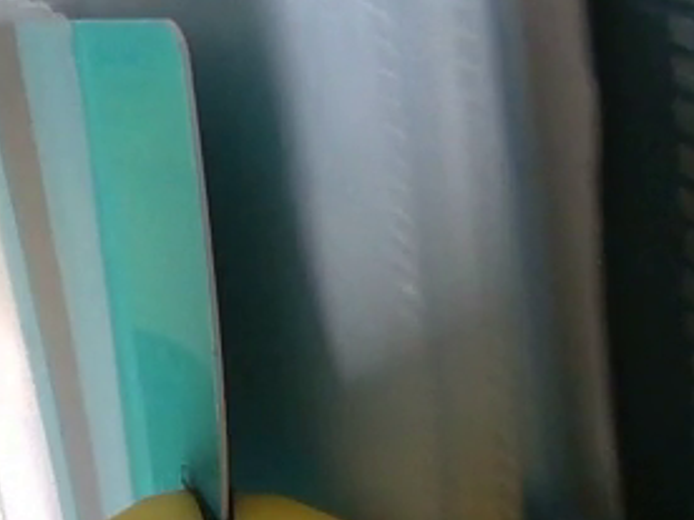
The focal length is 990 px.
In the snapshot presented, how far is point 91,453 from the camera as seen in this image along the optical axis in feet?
0.389

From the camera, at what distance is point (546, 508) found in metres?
0.078

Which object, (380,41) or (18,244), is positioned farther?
(18,244)

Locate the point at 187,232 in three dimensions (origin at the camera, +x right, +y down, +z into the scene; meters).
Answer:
(-0.014, -0.002, 0.088)

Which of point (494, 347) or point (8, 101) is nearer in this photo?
point (494, 347)

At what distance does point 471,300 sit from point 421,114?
0.048 ft

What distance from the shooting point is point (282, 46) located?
8.0cm

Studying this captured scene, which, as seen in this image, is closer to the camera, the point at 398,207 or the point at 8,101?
the point at 398,207

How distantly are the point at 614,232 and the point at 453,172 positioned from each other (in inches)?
0.48

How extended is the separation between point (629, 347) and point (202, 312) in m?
0.036

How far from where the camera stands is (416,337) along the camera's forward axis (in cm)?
8.0

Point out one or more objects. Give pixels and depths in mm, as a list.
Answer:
- teal credit card (147, 224): 93 mm

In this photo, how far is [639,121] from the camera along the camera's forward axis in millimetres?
71

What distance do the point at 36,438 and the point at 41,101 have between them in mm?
51

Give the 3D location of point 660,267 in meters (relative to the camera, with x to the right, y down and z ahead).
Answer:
(0.022, 0.000, 0.074)

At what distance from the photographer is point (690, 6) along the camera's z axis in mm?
67

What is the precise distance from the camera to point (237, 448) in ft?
0.315

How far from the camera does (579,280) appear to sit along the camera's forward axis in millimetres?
75
